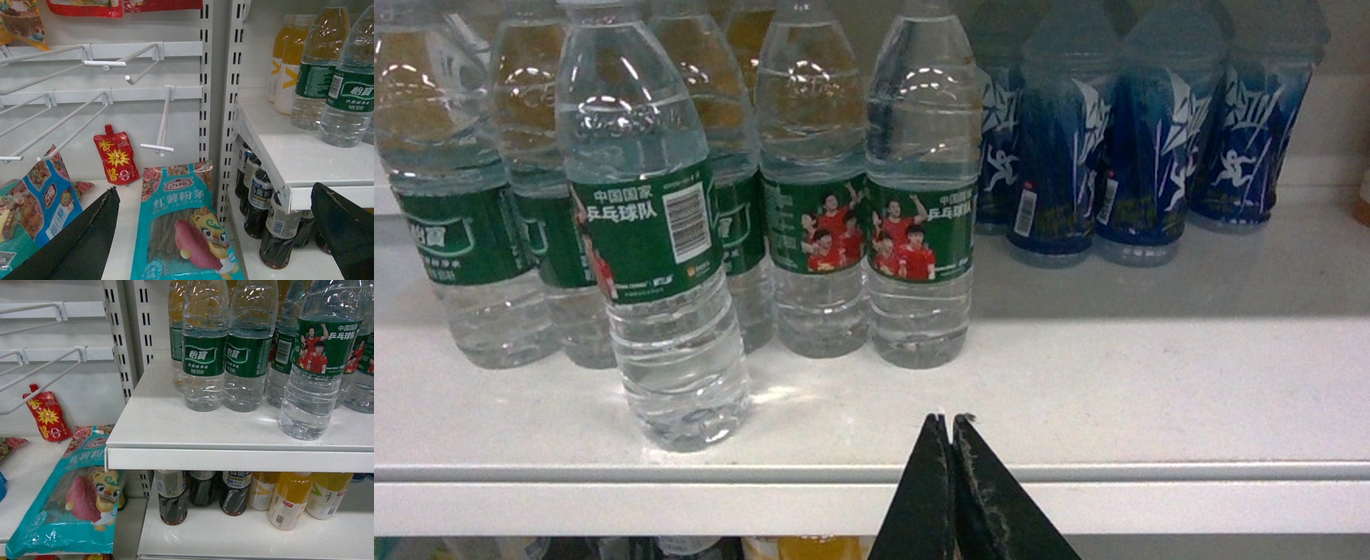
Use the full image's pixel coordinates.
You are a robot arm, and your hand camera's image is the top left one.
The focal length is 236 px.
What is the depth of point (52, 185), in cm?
40.7
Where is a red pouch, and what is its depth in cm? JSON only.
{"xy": [117, 155], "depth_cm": 63.6}
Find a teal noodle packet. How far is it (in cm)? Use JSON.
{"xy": [187, 227], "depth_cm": 47.6}
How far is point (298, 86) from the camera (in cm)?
41.3
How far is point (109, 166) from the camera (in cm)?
64.4
